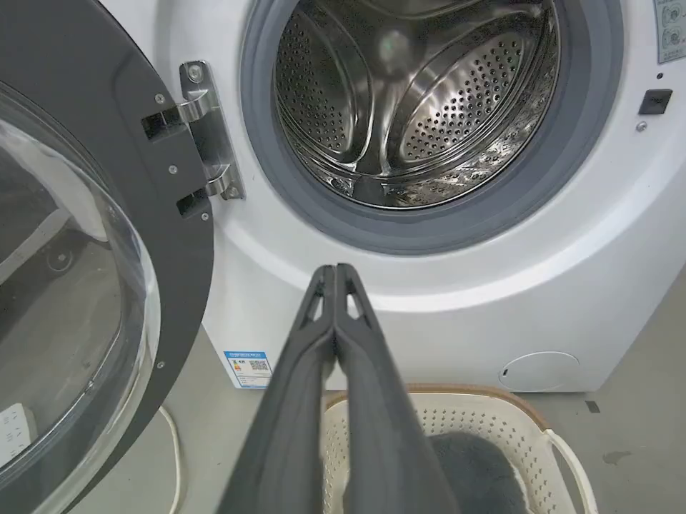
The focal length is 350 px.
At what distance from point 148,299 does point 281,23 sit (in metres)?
0.248

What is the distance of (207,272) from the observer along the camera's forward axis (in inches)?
14.12

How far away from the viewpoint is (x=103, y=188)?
0.822ft

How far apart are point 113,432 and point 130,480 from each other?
1.416 feet

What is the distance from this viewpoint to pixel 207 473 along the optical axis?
0.550 meters

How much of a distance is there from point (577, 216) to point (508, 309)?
0.455 feet

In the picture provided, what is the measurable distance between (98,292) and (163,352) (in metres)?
0.092

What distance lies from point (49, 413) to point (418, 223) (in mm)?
420

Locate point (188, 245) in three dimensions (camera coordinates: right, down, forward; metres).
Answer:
(-0.149, -0.010, 0.329)

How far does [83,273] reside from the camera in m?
0.260

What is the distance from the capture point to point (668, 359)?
626 mm

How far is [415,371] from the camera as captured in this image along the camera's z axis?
55.2 centimetres

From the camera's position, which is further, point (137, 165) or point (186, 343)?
point (186, 343)

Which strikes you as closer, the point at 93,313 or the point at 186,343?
the point at 93,313

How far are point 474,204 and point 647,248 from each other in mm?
188

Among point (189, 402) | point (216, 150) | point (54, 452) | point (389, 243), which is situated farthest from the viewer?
point (189, 402)

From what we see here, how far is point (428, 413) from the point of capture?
48.5cm

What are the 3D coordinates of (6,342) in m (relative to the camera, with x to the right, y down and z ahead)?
(-0.251, 0.064, 0.244)

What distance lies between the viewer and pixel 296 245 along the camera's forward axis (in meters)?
0.430

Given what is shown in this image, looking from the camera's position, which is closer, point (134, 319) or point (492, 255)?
point (134, 319)

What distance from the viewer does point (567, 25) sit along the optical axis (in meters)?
0.291

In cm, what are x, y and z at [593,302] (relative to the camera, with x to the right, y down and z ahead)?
(30.9, 5.6, 43.4)

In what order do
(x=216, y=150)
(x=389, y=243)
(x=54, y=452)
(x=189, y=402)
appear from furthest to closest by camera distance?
(x=189, y=402), (x=389, y=243), (x=216, y=150), (x=54, y=452)
